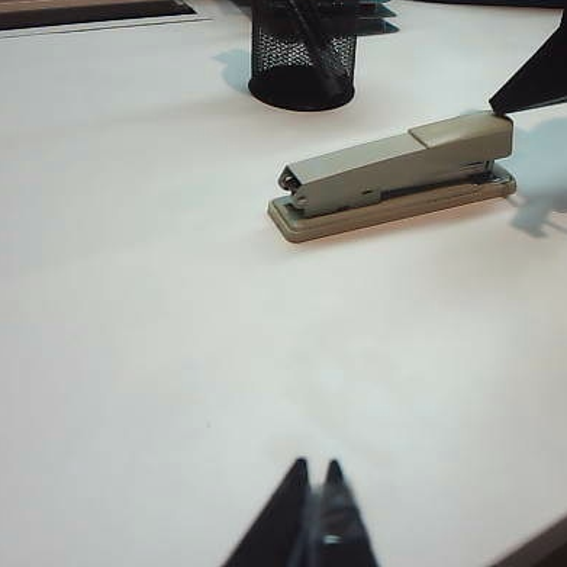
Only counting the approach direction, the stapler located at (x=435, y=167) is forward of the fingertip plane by 0.281 m.
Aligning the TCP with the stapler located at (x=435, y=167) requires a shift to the right.
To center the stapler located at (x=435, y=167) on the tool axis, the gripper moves 0.039 m to the right and 0.077 m down.
